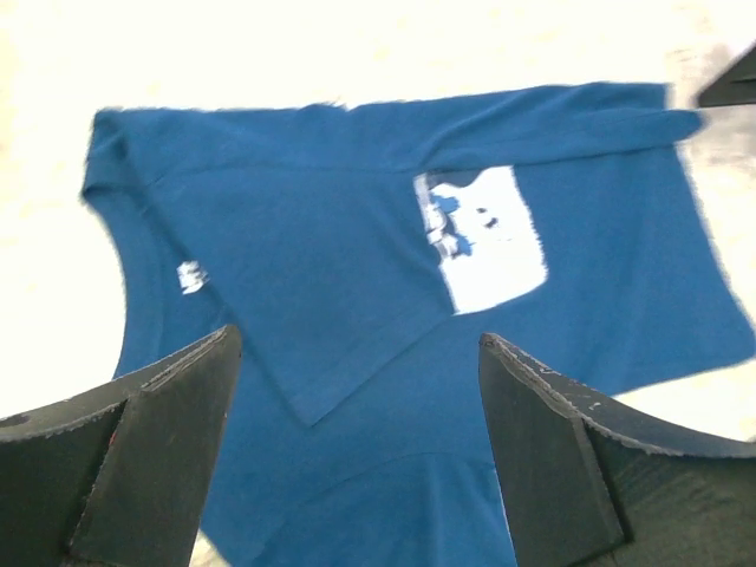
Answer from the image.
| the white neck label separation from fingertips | 22.3 centimetres. |
